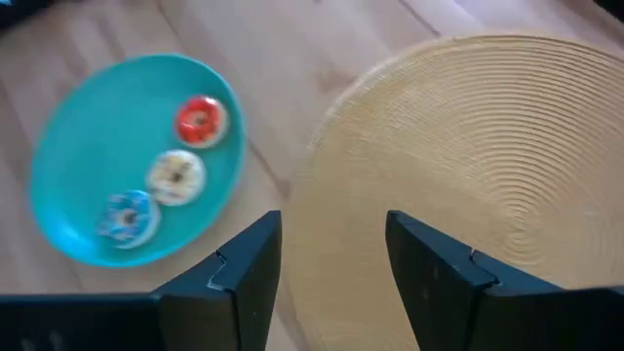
Only counting the approach direction, the blue donut is forward of the fingertip plane by 136 mm.
Only counting the approach direction, the teal plate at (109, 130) is forward of the fingertip plane by 206 mm.
Compared with the jaws, the blue donut is off to the left.
